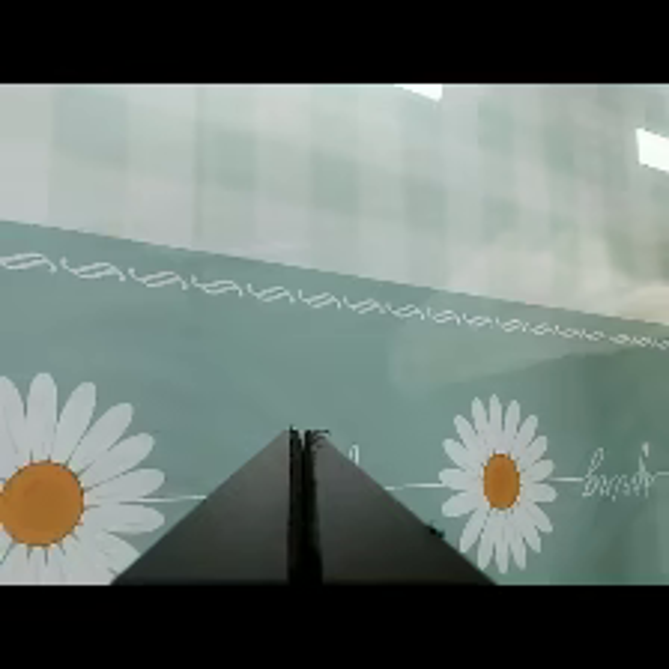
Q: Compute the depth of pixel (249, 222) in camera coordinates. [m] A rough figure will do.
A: Approximately 0.42 m.
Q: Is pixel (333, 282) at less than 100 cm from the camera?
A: yep
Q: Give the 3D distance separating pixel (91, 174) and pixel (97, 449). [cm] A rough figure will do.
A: The distance is about 14 cm.
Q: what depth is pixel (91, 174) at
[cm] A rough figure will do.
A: Looks like 37 cm.
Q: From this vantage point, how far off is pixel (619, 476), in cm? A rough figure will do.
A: That's 59 cm.
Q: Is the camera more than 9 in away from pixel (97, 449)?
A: yep
